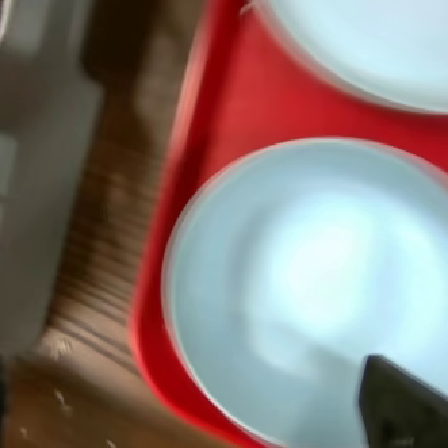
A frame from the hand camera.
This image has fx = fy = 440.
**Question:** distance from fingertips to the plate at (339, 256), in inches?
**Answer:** 4.8

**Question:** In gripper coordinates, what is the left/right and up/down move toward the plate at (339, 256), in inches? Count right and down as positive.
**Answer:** (2.7, 1.0)

